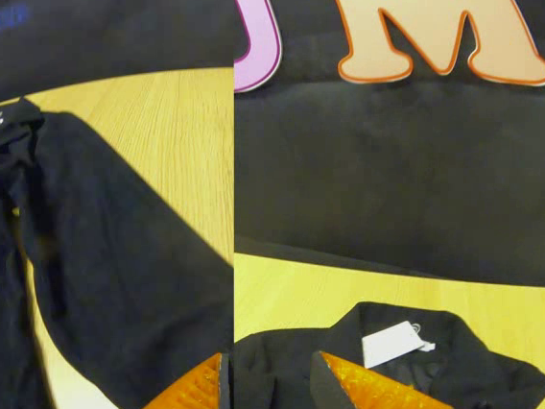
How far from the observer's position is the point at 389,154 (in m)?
0.461

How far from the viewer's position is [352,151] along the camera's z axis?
0.475 metres

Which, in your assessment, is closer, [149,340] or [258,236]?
[149,340]

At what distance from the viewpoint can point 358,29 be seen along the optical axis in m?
0.406

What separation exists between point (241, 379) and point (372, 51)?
1.735ft

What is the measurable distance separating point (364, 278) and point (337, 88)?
33.8 cm

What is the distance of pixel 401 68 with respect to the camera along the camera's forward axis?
413 millimetres

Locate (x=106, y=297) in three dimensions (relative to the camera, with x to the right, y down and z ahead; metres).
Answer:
(-0.090, 0.056, 0.149)

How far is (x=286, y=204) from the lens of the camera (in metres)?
0.531

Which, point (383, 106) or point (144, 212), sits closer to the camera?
point (144, 212)

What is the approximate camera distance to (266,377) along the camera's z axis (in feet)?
0.968

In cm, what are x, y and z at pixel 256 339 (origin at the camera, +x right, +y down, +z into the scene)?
(-1.6, 18.7, 35.8)

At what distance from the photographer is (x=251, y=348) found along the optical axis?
0.336 m

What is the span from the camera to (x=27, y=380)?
0.111 metres

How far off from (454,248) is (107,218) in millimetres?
503

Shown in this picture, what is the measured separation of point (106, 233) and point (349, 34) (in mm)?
461

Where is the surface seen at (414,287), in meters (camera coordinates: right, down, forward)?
(0.227, 0.136, 0.447)

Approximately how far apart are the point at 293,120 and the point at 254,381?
414mm

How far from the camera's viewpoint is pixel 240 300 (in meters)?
0.450

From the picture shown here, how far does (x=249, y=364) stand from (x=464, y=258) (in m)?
0.398

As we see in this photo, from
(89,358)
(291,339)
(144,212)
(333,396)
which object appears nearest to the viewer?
(333,396)

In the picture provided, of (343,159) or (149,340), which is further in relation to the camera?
(343,159)

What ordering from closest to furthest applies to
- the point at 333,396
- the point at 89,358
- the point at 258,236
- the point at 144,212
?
the point at 333,396 → the point at 89,358 → the point at 144,212 → the point at 258,236
